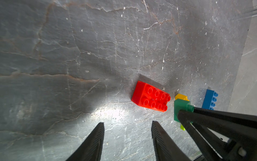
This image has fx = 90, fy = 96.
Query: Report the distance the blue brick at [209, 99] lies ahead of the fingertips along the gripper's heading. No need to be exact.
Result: 6 in.
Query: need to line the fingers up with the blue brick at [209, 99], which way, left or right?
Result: Right.
